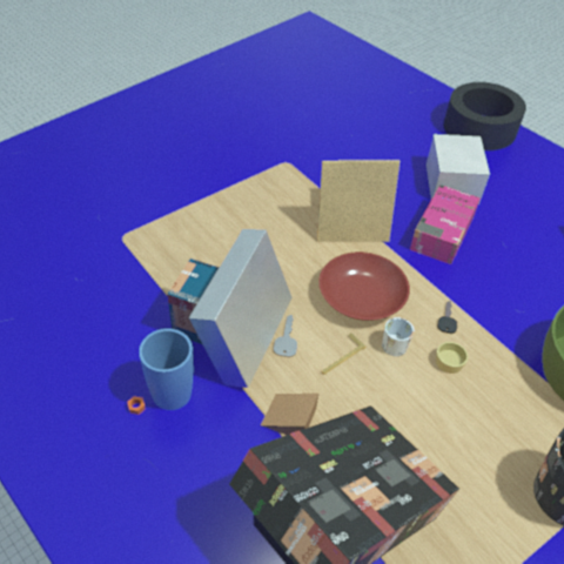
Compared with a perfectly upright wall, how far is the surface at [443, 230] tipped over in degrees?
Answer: About 90°
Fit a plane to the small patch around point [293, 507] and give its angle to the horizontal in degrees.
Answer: About 57°
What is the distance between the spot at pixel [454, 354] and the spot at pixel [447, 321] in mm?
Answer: About 47 mm
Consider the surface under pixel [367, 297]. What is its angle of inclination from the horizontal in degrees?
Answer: About 0°
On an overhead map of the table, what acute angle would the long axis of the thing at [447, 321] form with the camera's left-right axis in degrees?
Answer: About 77°
